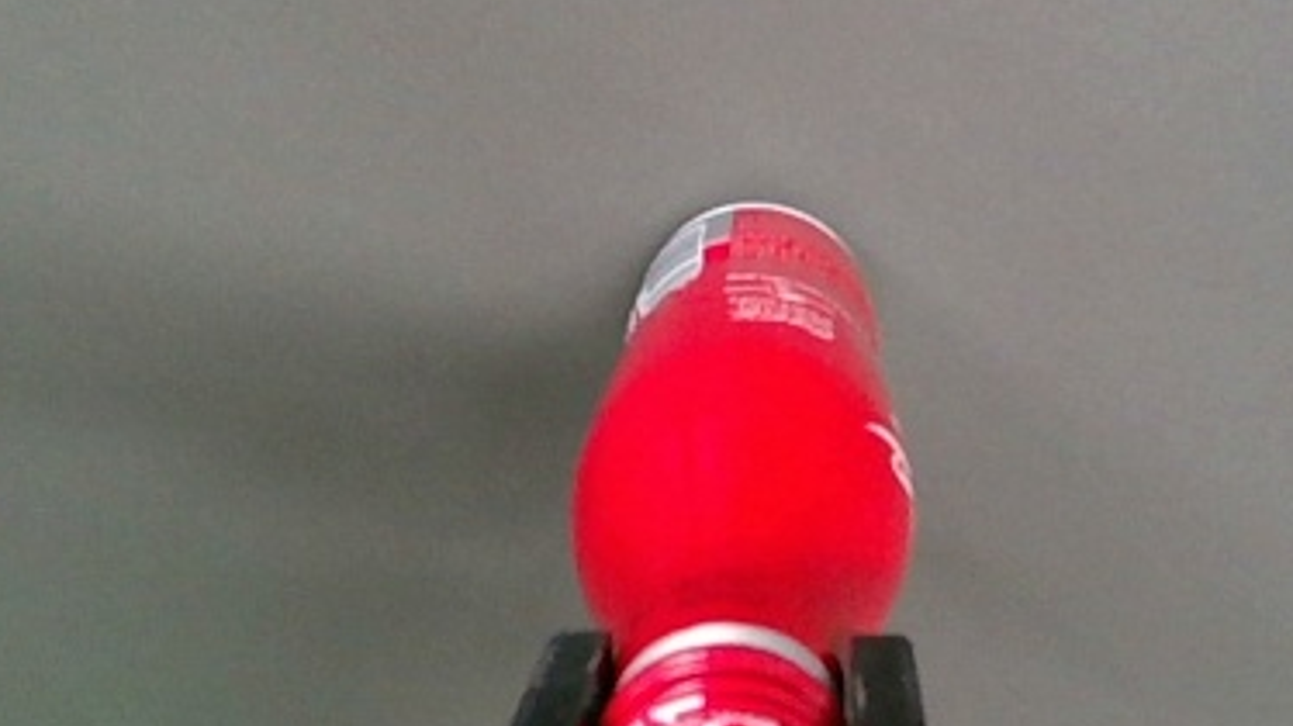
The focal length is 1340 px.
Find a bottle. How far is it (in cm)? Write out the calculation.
Pixel: (748, 475)
Edge pixels: (582, 585), (900, 585)
Size in the image = 900 - 582 = 318 px
Real size: about 4.1 cm
Distance from the camera = focal length * real size / size in the image = 1340 * 4.1 / 318 = 17.3 cm
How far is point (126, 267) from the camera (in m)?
0.31
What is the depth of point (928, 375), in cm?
32.4
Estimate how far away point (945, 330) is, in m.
0.32
